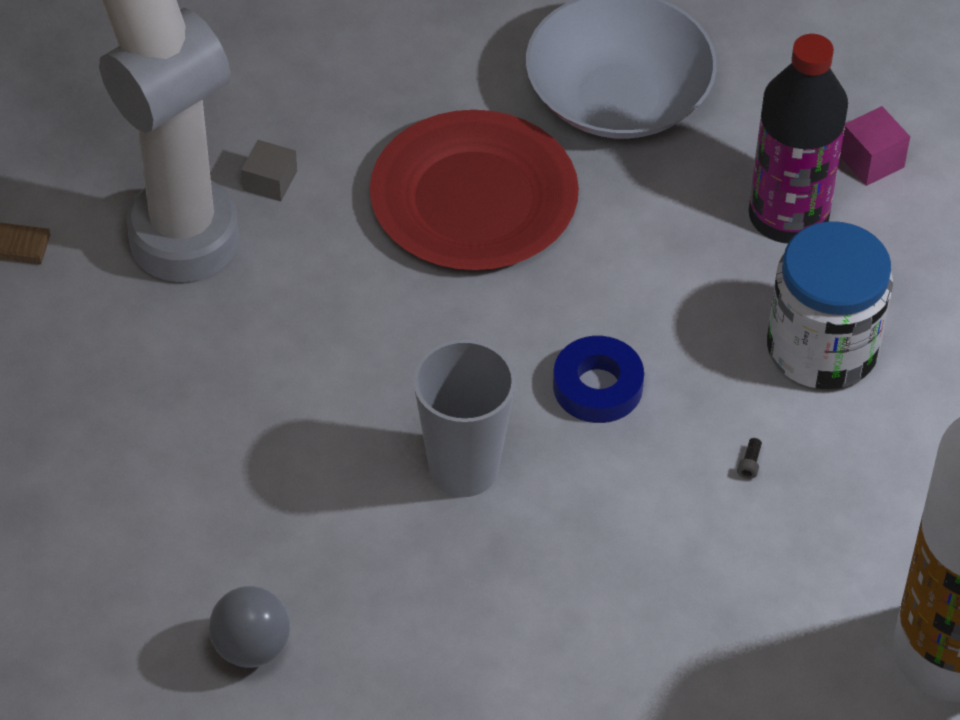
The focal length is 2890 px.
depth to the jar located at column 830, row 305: 2.10 m
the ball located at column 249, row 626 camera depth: 1.99 m
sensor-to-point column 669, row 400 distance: 2.17 m
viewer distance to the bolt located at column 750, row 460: 2.12 m
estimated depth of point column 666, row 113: 2.33 m
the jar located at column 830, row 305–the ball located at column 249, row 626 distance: 0.48 m
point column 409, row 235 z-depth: 2.25 m
